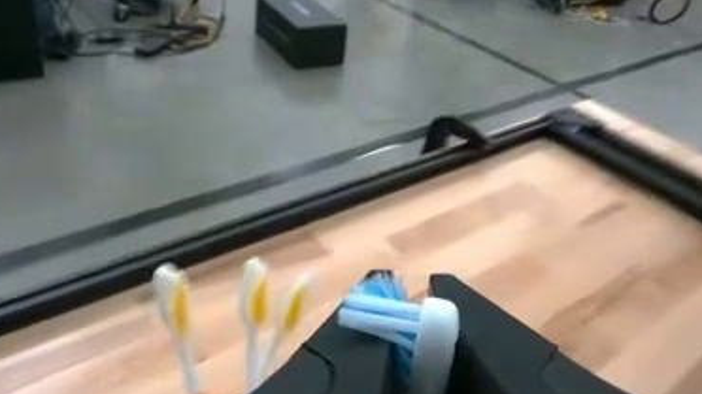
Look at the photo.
Operator: To crop this photo so the white-blue toothbrush located at (414, 325) stays in but the white toothbrush located at (170, 285) is cut off, which side should I trim from, left or right?
A) right B) left
Robot: B)
Operator: On a mirror-reversed display of this view, which side of the white toothbrush located at (170, 285) would the white-blue toothbrush located at (414, 325) show up on, right or left?
A) left B) right
Robot: A)
Operator: Assuming identical actual sizes, which would cover more pixels: the white-blue toothbrush located at (414, 325) or the white toothbrush located at (170, 285)?
A) the white-blue toothbrush B) the white toothbrush
Robot: A)
